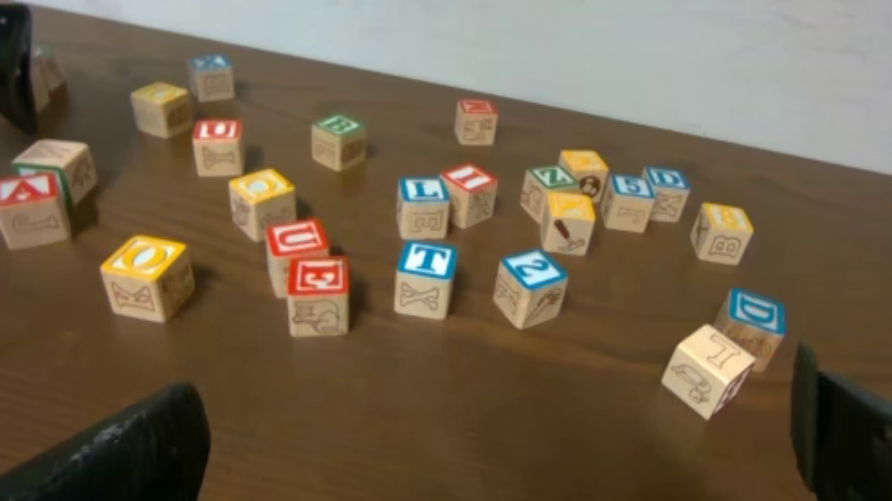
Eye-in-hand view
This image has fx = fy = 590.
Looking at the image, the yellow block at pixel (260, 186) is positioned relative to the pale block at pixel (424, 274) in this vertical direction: up.
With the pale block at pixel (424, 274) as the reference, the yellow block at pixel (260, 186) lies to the left in the picture.
